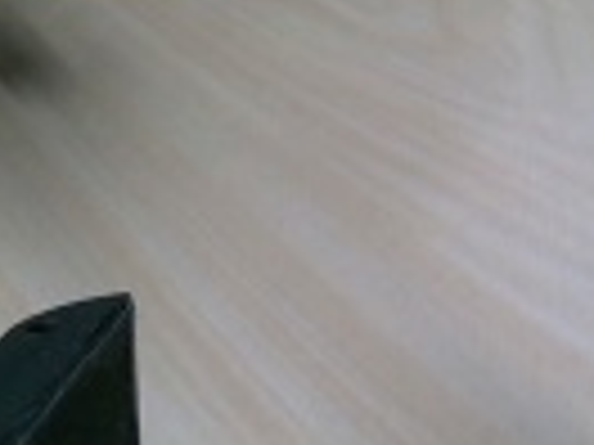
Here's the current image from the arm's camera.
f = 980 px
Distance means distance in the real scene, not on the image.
dist pixel (443, 159) to pixel (371, 177) - 1.8 cm
sensor-to-pixel (29, 56) distance - 34.0 cm
pixel (227, 267) distance from viewpoint - 24.1 cm
